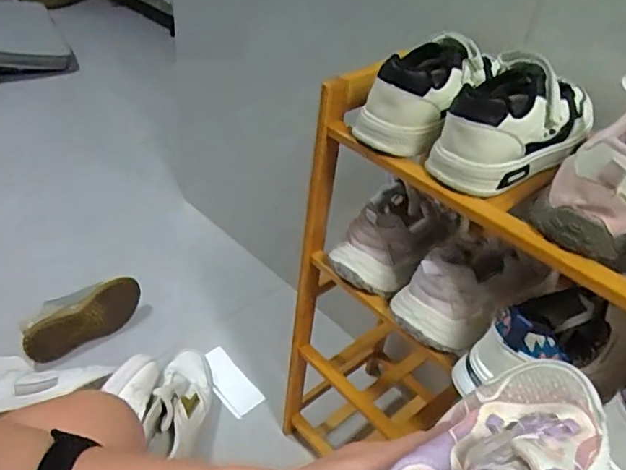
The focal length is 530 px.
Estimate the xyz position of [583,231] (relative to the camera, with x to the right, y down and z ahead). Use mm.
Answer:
(207, -2, 427)

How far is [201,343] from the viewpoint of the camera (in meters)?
1.194

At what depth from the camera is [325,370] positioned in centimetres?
81.3

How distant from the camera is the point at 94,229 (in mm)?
1609

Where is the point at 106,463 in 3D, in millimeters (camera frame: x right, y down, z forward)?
(-121, 134, 300)

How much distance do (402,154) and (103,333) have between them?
814 millimetres

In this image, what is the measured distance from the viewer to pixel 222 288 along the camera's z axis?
1266mm

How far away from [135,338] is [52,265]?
54.9 cm

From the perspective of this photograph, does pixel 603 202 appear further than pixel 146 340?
No

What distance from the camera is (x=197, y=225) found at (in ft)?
4.763

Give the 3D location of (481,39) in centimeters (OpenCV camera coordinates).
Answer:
(26.8, -31.3, 87.2)

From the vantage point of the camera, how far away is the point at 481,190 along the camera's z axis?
0.499 metres

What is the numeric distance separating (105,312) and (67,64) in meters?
1.487

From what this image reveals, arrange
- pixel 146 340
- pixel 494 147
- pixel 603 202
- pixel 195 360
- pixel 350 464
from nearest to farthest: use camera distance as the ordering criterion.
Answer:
pixel 350 464 → pixel 603 202 → pixel 494 147 → pixel 195 360 → pixel 146 340

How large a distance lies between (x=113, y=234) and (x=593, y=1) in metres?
1.297

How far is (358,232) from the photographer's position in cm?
63.7

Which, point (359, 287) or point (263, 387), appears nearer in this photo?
point (359, 287)

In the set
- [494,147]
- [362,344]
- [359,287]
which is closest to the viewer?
[494,147]

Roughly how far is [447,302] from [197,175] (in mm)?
1037

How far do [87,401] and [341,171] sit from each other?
961 mm

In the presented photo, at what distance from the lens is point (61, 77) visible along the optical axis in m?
2.118

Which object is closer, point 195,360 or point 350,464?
point 350,464

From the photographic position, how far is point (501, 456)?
0.917 feet
